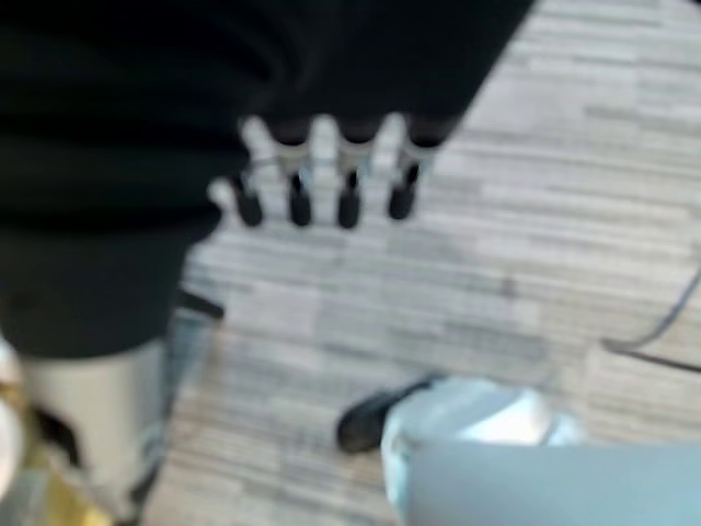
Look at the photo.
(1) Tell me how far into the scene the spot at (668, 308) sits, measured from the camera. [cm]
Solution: 56.7
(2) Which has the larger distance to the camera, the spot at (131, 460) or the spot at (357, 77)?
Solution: spot at (131, 460)
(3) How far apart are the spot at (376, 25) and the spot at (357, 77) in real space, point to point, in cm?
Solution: 1.3
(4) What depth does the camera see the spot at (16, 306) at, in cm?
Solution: 6.9
